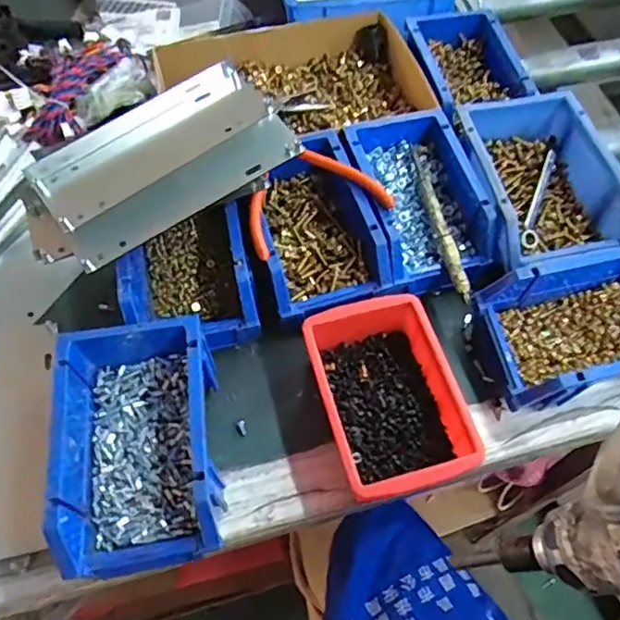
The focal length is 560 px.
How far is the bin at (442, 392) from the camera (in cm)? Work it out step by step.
Opposite edges: (363, 300), (424, 489)
Actual span across the view ≈ 15.5 cm
Span in pixels = √((424 − 363)² + (489 − 300)²) = 199 px
Depth = focal length × actual span / span in pixels = 560 × 15.5 / 199 = 43.6 cm
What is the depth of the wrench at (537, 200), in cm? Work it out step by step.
Opposite edges: (548, 149), (528, 250)
Actual span across the view ≈ 9.9 cm
Span in pixels = √((548 − 528)² + (250 − 149)²) = 103 px
Depth = focal length × actual span / span in pixels = 560 × 9.9 / 103 = 53.8 cm
